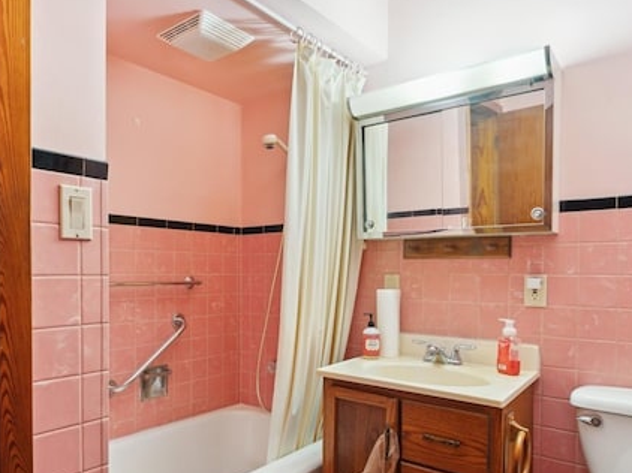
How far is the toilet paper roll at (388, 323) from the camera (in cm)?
196.8
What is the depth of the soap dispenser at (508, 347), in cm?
165.2
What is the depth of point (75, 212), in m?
1.088
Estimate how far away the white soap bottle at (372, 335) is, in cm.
196.0
